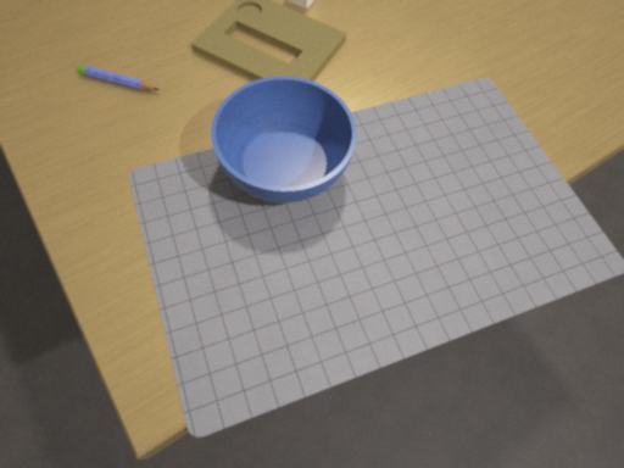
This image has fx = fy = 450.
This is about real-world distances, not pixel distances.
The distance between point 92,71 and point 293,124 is 8.3 inches.
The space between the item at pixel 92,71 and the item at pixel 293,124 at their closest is 4.0 inches.
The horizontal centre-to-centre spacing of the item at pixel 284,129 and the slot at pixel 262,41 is 6.2 inches.
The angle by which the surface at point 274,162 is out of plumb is 90°.
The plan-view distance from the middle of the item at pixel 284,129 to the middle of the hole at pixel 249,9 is 8.2 inches.
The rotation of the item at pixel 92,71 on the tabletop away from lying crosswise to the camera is 16°.
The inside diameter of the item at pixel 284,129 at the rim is 4.4 inches.
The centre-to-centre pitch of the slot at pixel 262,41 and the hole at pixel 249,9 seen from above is 2.1 inches.
